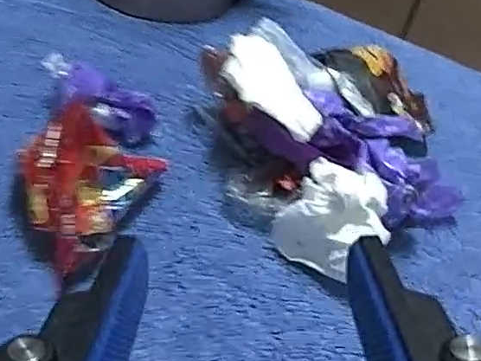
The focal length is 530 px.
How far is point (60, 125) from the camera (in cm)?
23.5
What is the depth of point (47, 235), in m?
0.253
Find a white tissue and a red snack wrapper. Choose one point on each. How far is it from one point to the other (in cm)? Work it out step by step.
White tissue: at (339, 207), depth ≈ 25.9 cm
Red snack wrapper: at (84, 183), depth ≈ 24.9 cm
Offset across the image ≈ 12.6 cm
Depth offset = 25.9 − 24.9 = 1.0 cm
Total distance = √(offset across the image² + depth offset²) = √(12.6² + 1.0²) = 12.6 cm
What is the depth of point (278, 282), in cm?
26.7
